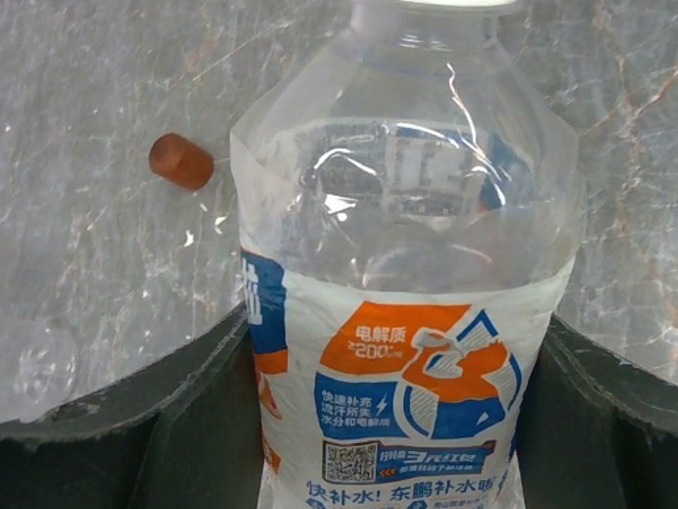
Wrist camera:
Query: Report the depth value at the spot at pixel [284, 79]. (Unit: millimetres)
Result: 378 mm
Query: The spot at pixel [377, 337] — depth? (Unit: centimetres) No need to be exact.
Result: 9 cm
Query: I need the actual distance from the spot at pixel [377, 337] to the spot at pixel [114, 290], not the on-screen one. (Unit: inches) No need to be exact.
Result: 14 in
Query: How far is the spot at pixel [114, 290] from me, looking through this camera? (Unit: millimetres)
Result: 399 mm
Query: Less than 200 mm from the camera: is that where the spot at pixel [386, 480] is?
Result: Yes
